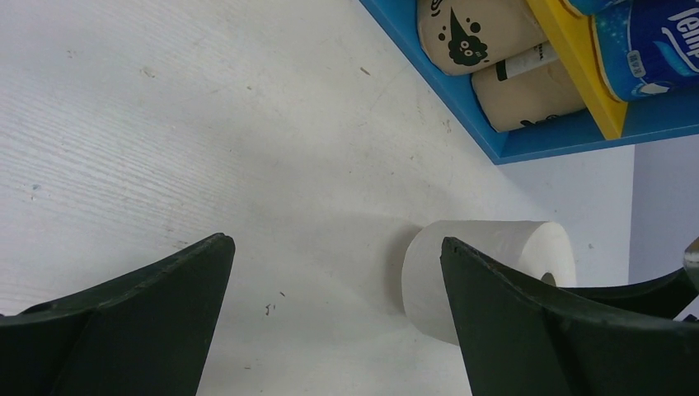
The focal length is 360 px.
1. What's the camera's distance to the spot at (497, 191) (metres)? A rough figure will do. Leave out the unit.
0.47
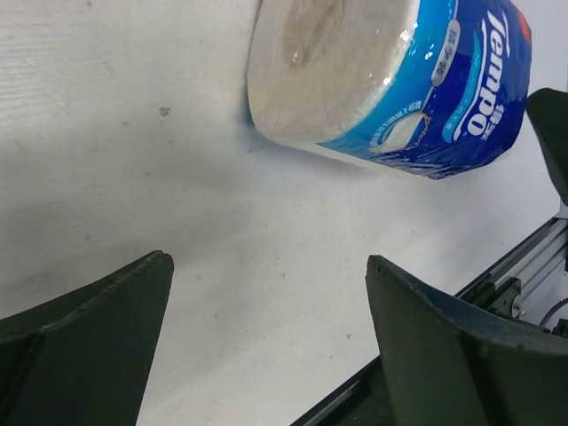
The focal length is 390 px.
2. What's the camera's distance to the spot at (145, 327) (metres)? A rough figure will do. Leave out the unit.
0.12
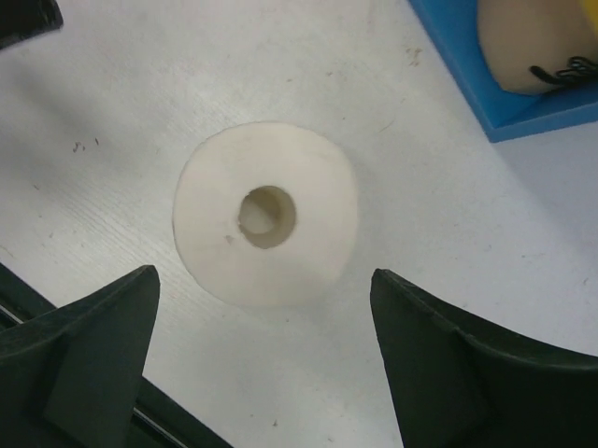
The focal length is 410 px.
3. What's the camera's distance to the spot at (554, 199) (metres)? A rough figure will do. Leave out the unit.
0.37
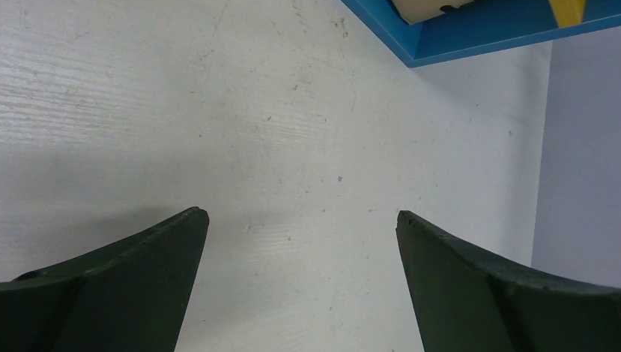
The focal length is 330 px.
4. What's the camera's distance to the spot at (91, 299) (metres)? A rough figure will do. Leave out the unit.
0.07
